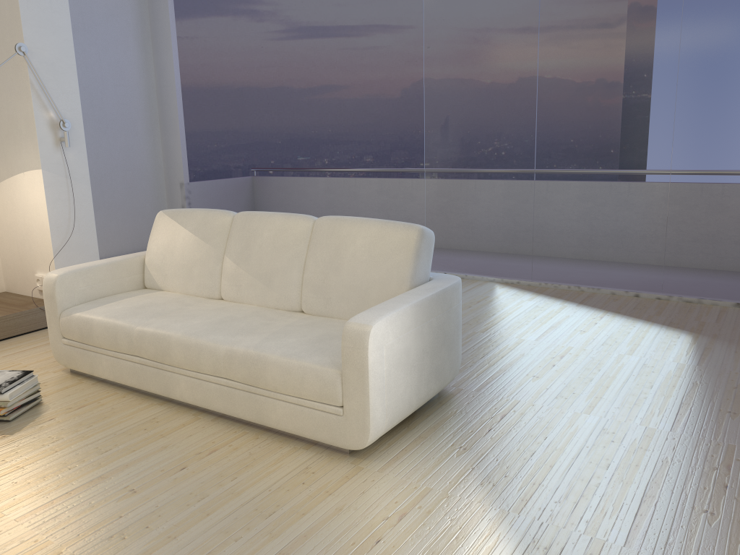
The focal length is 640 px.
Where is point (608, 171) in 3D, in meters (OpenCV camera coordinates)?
(1.79, -0.80, 4.82)

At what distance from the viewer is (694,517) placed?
6.89ft

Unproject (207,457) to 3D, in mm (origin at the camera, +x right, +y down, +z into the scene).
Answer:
(-654, 727, 2585)

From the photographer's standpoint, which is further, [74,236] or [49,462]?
[74,236]

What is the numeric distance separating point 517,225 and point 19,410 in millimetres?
3803

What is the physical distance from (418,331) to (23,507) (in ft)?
5.28

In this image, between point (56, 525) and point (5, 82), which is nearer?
point (56, 525)

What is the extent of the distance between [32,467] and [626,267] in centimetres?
412

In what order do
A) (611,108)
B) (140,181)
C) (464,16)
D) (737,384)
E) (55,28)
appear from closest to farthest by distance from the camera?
(737,384) → (55,28) → (611,108) → (464,16) → (140,181)

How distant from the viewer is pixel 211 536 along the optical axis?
2.07 meters

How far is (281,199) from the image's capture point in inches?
317

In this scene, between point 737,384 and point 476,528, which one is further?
point 737,384

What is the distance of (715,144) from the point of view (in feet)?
14.4

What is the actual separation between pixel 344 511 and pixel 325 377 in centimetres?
53

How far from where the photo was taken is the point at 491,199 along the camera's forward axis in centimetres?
536

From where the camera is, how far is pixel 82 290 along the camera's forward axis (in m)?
3.61

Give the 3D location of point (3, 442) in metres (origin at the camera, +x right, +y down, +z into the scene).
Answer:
(-1.58, 0.71, 2.77)

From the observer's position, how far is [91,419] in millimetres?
2972

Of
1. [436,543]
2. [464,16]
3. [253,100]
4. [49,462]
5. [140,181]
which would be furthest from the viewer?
[253,100]

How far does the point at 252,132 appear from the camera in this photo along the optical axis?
34.6 ft

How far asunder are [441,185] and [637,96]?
67.3 inches

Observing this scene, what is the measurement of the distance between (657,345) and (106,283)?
3.24 meters

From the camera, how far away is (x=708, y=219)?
452 cm
